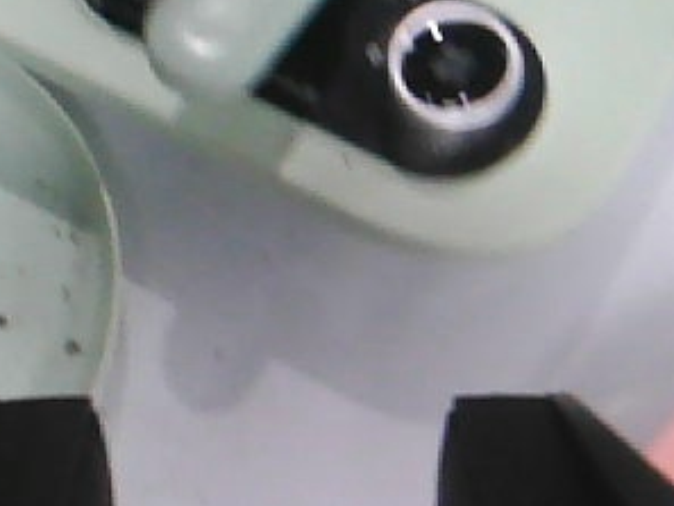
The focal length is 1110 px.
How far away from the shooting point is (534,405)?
4.40 inches

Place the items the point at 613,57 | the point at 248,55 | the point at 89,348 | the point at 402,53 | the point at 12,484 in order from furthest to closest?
the point at 89,348 → the point at 613,57 → the point at 402,53 → the point at 248,55 → the point at 12,484

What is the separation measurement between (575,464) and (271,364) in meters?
0.23

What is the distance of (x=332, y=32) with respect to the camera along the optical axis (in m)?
0.29

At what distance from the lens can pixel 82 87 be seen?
0.973 ft

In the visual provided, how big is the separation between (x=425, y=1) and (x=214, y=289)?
0.11m

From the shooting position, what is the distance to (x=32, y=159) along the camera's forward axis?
336mm

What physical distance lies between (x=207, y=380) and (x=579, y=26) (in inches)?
5.71

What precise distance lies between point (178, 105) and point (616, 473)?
0.680 ft

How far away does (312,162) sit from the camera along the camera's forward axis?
28.4 cm

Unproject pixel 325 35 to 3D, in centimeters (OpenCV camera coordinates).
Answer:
(-0.3, -5.7, 28.9)

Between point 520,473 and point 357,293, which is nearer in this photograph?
point 520,473

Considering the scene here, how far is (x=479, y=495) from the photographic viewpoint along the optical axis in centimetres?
10.0

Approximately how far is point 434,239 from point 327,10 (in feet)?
0.22

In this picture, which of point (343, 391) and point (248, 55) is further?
point (343, 391)

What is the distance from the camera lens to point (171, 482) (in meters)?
0.33

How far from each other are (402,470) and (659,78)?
5.14 inches

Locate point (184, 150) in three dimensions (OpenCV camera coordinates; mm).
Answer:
(-47, -32, 343)

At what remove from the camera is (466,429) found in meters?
0.11

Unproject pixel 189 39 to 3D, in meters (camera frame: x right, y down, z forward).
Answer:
(-0.033, -0.048, 0.245)

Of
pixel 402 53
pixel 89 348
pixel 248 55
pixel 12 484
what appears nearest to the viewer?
pixel 12 484

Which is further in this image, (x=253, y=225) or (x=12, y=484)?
(x=253, y=225)

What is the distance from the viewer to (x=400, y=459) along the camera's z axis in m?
0.33
